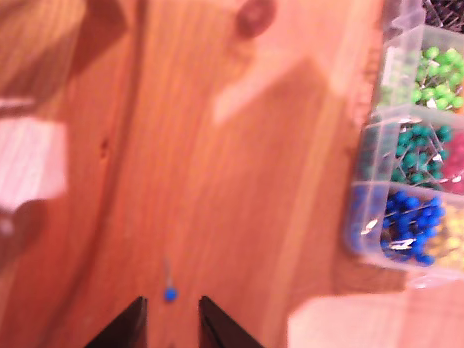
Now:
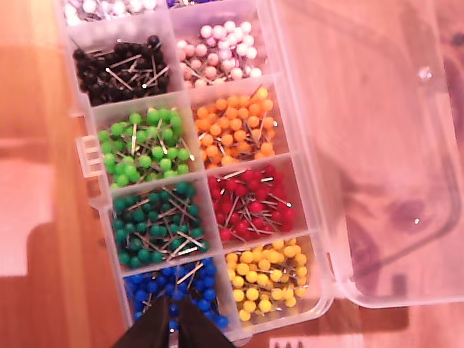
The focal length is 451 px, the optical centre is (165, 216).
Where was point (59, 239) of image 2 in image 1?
[315, 132]
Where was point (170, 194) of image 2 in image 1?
[432, 132]
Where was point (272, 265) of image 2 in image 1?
out of view
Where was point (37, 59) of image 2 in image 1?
out of view
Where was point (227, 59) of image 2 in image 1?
out of view
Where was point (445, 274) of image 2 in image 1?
out of view
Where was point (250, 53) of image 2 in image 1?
out of view
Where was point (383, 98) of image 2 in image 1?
out of view
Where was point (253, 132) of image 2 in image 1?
out of view
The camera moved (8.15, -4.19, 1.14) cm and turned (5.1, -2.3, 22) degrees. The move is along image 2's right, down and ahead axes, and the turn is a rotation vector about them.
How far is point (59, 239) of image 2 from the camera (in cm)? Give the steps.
Same point in image 1: (315, 132)
Lens distortion: small
With the camera's turn undone = (315, 132) rotated by (-5.1, 2.3, -22) degrees = (297, 118)
Parallax in x = 297 − 59 = 238 px
Pixels from centre = 297 − 165 = 132 px
Depth = (focal length × move right − pixels from centre × move ahead) / parallax = (451 × 8.15 − 132 × 1.14) / 238 = (3675.65 − 150.48) / 238 = 3525.17 / 238 = 14.8 cm
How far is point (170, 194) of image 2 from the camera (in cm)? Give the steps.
Same point in image 1: (432, 132)
Lens distortion: small
With the camera's turn undone = (432, 132) rotated by (-5.1, 2.3, -22) degrees = (406, 74)
Parallax in x = 406 − 170 = 236 px
Pixels from centre = 406 − 165 = 241 px
Depth = (focal length × move right − pixels from centre × move ahead) / parallax = (451 × 8.15 − 241 × 1.14) / 236 = (3675.65 − 274.74) / 236 = 3400.91 / 236 = 14.4 cm
